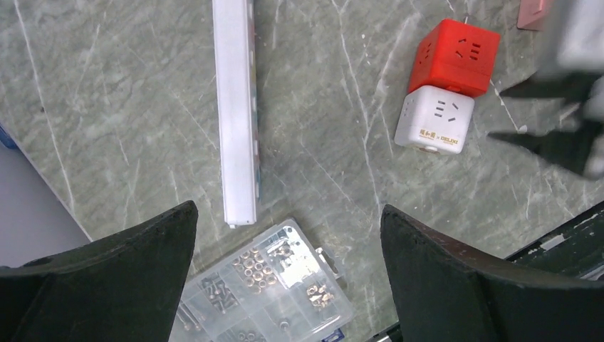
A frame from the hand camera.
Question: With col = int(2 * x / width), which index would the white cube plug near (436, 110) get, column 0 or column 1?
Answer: Column 1.

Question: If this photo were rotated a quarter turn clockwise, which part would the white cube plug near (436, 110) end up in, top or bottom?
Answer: Bottom.

